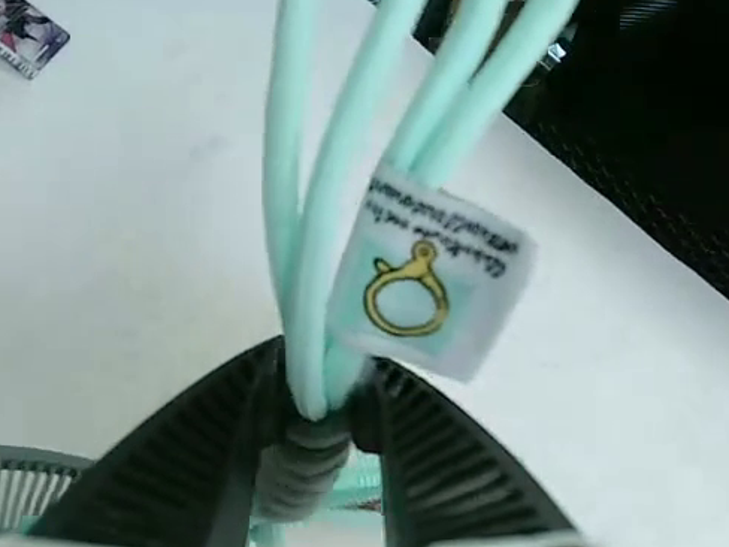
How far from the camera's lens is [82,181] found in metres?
0.413

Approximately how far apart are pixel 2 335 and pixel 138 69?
20.5 cm

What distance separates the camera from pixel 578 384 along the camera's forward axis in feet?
1.391

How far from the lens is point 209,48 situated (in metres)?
0.484

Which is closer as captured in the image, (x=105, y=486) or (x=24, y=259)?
(x=105, y=486)

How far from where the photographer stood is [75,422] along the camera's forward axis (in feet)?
1.144

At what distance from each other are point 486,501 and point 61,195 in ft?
1.247

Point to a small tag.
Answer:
(430,289)

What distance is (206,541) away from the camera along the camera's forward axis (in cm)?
8.2

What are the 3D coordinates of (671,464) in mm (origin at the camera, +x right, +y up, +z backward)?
(183, -114, -413)

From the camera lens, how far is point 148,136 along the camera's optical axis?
17.24 inches

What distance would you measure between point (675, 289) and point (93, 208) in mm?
390

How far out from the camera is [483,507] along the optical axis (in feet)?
0.297

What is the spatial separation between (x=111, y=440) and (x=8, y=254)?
0.125 metres

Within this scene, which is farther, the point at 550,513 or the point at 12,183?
the point at 12,183

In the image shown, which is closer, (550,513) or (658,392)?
(550,513)

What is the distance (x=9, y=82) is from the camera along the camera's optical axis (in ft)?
1.418

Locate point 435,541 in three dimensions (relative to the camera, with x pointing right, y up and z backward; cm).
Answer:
(0.9, -3.3, -8.5)
